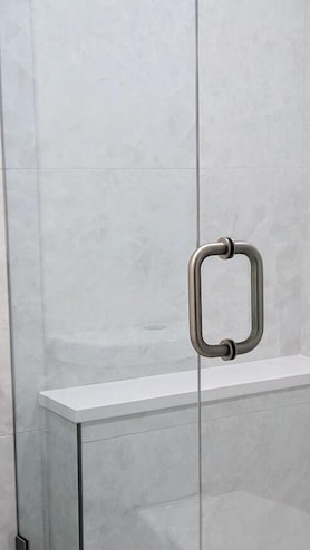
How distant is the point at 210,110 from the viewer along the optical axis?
1.50m

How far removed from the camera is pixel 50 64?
196 centimetres

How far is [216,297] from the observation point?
60.2 inches

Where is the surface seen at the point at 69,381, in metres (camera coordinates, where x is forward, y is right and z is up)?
(2.01, -0.18, -0.23)

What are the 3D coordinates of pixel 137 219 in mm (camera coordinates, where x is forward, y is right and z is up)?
(1743, -32, 102)

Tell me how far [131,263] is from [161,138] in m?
0.26

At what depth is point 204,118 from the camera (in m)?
1.51

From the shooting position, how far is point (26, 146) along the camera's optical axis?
2.08m

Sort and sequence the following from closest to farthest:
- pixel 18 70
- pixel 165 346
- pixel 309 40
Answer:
pixel 309 40
pixel 165 346
pixel 18 70

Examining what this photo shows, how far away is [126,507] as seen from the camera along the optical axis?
5.91ft

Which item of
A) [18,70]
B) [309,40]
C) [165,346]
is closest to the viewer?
[309,40]

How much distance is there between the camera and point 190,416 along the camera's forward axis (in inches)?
62.7

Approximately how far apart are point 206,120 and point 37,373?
0.85 meters

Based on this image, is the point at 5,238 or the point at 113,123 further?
the point at 5,238

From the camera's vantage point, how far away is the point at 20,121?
6.85ft

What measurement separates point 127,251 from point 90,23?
445mm

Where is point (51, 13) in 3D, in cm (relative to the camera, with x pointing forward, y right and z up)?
(194, -21, 53)

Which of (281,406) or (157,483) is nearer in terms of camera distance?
(281,406)

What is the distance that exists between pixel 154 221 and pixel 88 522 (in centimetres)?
68

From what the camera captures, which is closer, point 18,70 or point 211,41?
point 211,41

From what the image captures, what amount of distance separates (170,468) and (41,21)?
97 centimetres

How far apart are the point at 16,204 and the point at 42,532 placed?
758 mm

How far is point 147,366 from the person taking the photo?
1731mm
